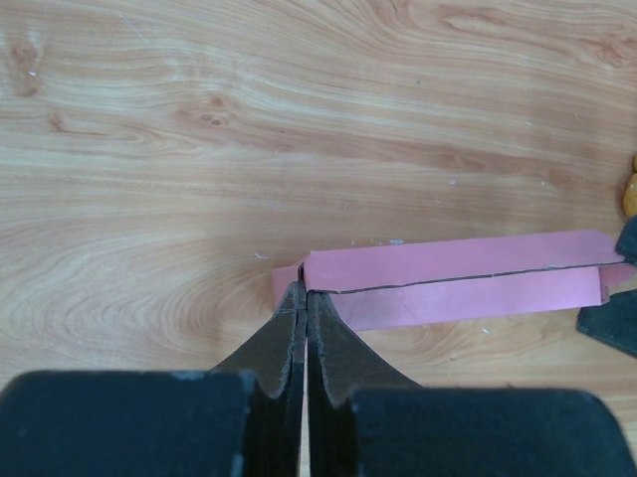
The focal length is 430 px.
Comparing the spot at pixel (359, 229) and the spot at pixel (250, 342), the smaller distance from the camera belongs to the spot at pixel (250, 342).
